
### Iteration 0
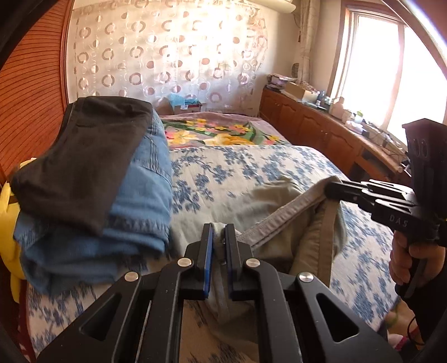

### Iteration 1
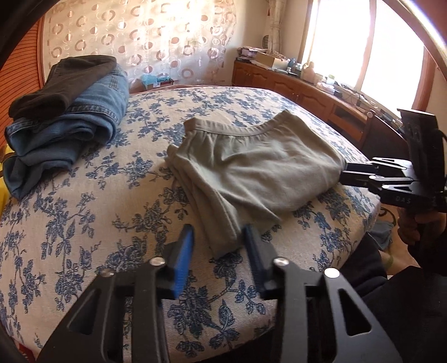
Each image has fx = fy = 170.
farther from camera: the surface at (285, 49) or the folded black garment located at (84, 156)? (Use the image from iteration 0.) The surface at (285, 49).

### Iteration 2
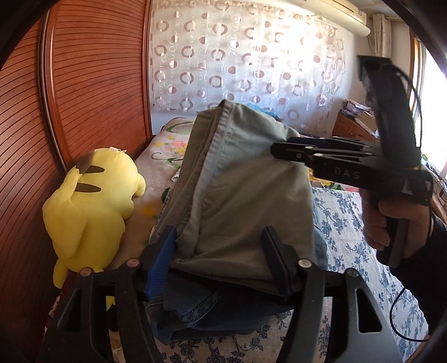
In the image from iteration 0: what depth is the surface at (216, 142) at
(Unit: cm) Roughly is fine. Roughly 98 cm.
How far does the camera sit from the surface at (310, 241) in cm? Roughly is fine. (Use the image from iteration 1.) Roughly 14 cm.
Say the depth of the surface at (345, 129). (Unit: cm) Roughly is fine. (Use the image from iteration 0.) Roughly 111 cm.
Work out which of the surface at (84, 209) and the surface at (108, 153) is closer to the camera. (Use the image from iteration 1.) The surface at (84, 209).
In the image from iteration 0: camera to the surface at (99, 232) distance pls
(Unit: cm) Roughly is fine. Roughly 10 cm.
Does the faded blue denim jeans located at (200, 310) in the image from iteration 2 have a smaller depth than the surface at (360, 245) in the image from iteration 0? Yes.
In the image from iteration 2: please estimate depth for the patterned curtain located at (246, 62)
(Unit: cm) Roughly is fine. Roughly 146 cm.
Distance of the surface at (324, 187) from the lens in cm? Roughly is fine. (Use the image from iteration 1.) Roughly 16 cm.
